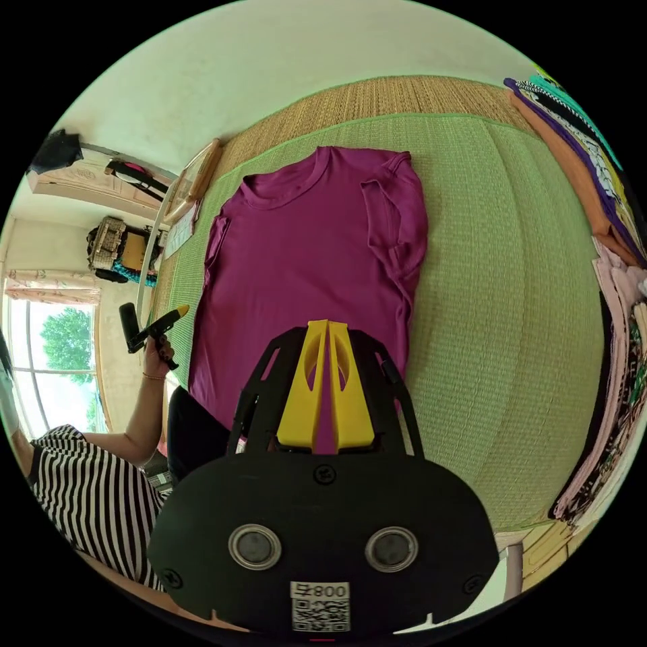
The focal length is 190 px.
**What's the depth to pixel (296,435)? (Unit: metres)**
It's 0.060m away.

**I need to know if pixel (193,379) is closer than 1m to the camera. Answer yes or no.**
Yes.

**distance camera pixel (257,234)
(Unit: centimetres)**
Estimated at 37.8cm.

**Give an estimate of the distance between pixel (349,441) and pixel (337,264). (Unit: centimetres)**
approx 26.6cm

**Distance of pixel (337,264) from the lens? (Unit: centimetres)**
Around 28.6cm.

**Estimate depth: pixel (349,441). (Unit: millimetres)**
Depth: 59mm.

